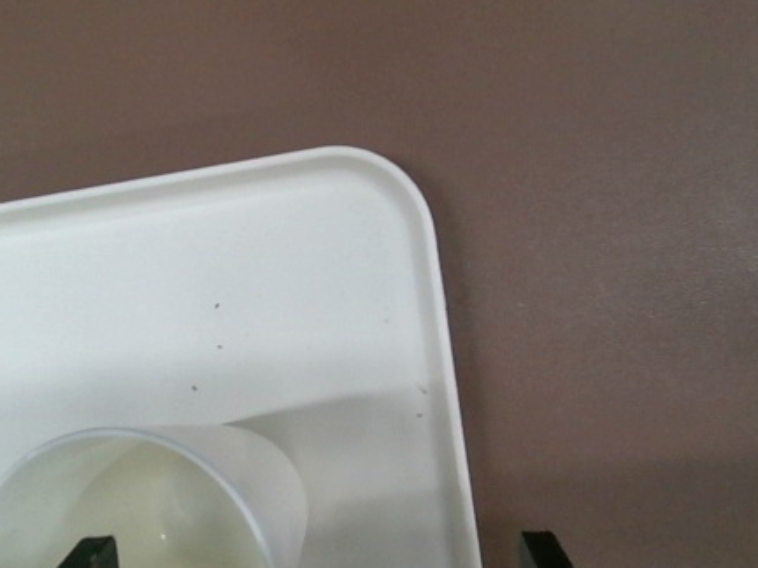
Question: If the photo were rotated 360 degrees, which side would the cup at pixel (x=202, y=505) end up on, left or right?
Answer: Left.

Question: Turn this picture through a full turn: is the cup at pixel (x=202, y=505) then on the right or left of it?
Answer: Left.

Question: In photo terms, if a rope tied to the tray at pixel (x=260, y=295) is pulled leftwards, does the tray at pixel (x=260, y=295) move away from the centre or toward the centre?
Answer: Away from the centre.

